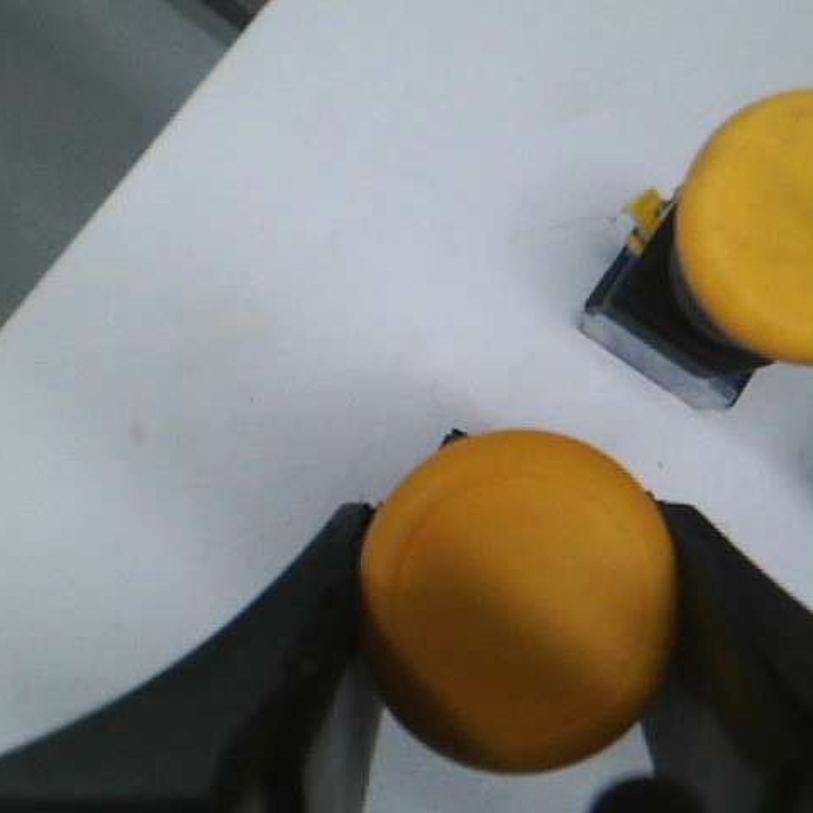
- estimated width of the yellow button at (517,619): 0.038m
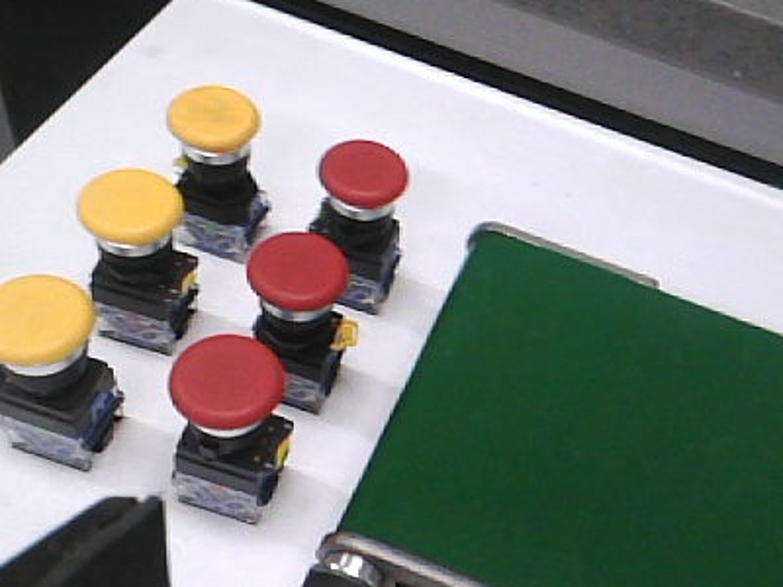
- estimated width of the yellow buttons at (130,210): 0.037m
